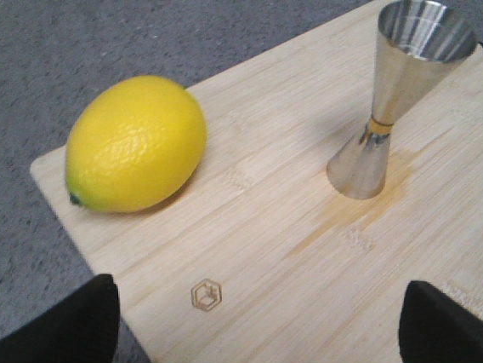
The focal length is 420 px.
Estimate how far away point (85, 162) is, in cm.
20.9
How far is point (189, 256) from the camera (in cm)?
23.8
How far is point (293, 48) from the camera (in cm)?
36.6
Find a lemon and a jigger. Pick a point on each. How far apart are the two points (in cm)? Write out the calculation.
Lemon: pixel (136, 142), depth ≈ 21.1 cm
Jigger: pixel (425, 38), depth ≈ 21.4 cm
Gap in the image plane ≈ 15.5 cm
Depth gap = 21.4 − 21.1 = 0.3 cm
Distance = √(gap in the image plane² + depth gap²) = √(15.5² + 0.3²) = 15.5 cm
